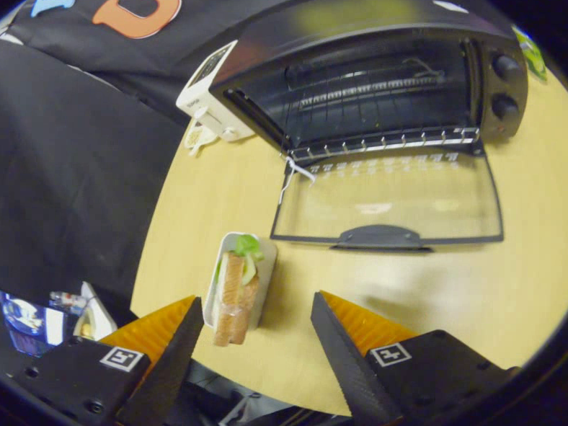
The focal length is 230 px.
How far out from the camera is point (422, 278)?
0.627 ft

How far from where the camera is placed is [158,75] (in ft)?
1.703

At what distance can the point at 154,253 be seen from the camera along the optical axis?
45.9cm

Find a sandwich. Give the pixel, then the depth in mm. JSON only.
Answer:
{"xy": [236, 300], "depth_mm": 183}

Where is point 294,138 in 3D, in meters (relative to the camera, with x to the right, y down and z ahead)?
(0.016, -0.113, 0.293)

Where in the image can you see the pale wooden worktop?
[510,289]

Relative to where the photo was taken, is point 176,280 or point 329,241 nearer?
point 329,241

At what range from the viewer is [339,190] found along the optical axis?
0.910ft

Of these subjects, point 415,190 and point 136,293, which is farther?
point 136,293

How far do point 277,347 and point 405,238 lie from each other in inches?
7.68

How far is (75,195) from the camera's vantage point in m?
0.557

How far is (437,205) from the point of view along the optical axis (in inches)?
8.05

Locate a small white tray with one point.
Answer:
(267, 260)

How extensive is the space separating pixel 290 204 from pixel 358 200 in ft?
0.306

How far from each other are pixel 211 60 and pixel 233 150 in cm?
22.6

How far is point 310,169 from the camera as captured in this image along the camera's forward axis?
1.022 ft

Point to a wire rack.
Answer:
[380,141]

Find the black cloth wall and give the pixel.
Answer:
[34,159]

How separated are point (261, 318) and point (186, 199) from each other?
330 mm

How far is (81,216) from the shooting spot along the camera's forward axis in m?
0.588

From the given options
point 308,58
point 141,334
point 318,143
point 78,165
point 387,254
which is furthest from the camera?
point 78,165

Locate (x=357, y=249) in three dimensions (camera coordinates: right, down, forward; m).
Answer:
(0.081, 0.045, 0.241)
